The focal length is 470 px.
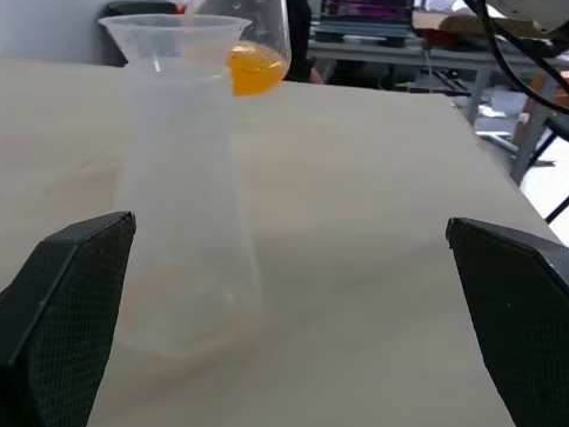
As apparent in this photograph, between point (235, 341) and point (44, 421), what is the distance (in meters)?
0.183

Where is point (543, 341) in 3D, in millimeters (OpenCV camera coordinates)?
(39, 19, 71)

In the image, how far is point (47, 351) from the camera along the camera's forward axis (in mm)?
60

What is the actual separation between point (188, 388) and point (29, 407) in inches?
6.32

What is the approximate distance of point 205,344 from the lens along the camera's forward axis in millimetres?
234

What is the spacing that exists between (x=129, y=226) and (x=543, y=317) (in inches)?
3.09

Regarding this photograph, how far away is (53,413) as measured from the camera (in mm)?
63

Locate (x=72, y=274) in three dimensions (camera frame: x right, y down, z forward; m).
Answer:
(-0.031, 0.009, 0.067)

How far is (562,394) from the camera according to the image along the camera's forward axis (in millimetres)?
68

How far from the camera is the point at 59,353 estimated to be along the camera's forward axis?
64mm

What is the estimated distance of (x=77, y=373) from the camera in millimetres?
69

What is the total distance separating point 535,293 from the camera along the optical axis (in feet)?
0.241

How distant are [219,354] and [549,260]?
185 mm

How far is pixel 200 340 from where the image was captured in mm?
235

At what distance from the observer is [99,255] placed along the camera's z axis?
7.8 centimetres

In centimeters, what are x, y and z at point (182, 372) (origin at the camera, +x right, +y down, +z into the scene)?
(-4.8, 7.5, 21.8)
